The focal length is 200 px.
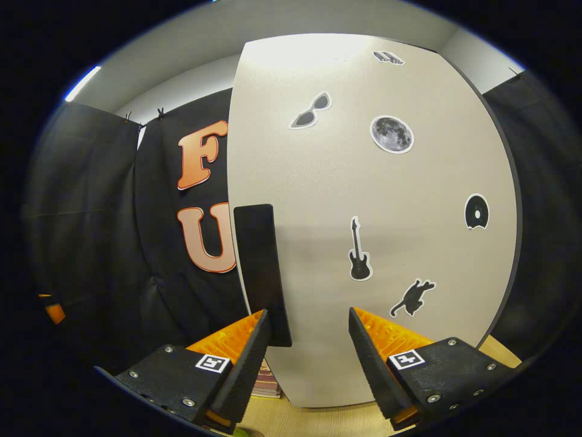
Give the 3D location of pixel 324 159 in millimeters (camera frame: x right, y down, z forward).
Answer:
(28, -59, 163)

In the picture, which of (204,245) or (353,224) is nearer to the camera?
(353,224)

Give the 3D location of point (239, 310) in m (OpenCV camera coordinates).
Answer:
(-0.213, 0.416, 0.688)

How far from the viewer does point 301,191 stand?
0.168 metres

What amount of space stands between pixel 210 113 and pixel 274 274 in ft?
2.898

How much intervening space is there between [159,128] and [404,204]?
1154 mm

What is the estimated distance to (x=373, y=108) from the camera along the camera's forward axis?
15.1 cm

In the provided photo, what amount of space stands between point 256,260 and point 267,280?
20mm

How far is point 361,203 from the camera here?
0.160m

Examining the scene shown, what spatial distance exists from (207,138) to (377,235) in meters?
0.788

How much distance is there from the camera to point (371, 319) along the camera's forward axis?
0.372ft

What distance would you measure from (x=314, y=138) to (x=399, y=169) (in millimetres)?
85

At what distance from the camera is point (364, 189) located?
0.159 meters

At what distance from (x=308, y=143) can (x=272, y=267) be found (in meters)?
0.125

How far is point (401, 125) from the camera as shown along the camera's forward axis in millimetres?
148

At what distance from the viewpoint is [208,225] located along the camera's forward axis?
685mm

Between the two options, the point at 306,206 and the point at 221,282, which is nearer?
the point at 306,206

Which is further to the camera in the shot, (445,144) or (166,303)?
(166,303)

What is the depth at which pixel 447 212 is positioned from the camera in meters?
0.146

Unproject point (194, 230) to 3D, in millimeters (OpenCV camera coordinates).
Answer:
(-380, 50, 698)

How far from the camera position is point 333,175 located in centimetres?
16.2
